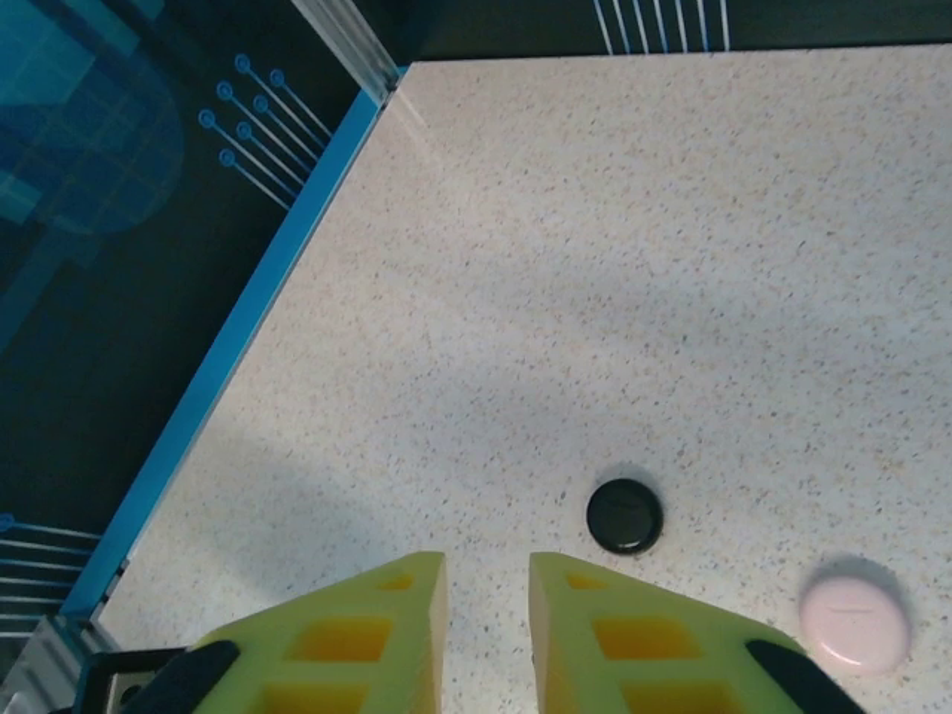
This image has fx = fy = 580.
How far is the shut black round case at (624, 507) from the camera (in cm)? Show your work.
Real size ≈ 4.7 cm
Endpoints: (624, 478), (624, 554)
Apparent size = 554 − 478 = 76 px
Distance = focal length × real size / apparent size = 580 × 4.7 / 76 = 35.9 cm
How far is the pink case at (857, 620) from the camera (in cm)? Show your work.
Real size ≈ 4.5 cm
Endpoints: (832, 661), (879, 587)
Apparent size = √((879 − 832)² + (661 − 587)²) = 88 px
Distance = focal length × real size / apparent size = 580 × 4.5 / 88 = 29.7 cm
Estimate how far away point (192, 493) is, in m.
0.58
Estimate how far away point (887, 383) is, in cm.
35.0
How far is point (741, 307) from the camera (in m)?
0.41
